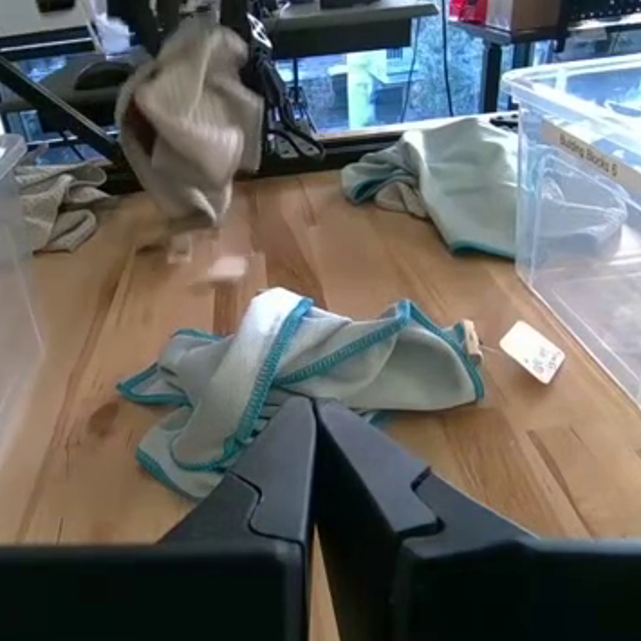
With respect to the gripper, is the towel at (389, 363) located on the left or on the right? right
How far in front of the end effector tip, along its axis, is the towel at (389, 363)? ~0.201m
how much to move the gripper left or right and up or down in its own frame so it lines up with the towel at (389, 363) right by 0.060m; down by 0.079m
